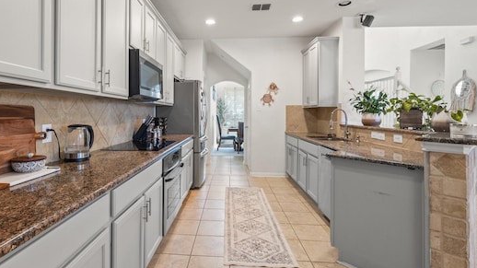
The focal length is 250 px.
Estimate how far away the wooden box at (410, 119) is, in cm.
251.0
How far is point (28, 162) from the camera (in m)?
1.341
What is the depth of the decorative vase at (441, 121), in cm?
194.8
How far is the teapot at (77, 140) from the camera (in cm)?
182.2
